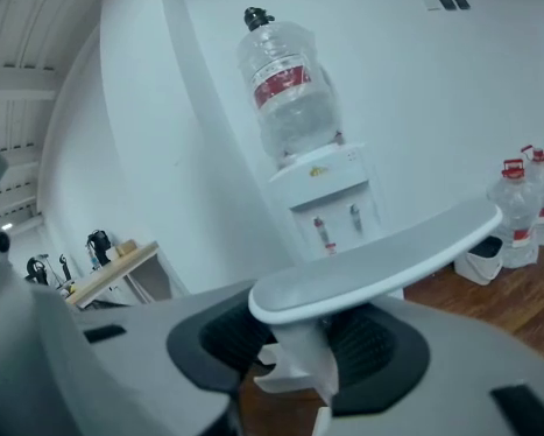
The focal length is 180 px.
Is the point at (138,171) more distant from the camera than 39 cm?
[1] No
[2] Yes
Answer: [2]
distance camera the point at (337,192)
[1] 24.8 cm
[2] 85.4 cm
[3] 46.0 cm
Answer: [3]
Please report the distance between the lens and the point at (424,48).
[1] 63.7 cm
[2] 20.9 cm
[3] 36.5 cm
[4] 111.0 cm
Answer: [3]
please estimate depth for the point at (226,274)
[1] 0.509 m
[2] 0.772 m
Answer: [2]
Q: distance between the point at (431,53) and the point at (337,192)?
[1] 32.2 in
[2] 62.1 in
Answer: [1]
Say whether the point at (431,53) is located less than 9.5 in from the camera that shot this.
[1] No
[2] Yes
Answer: [1]
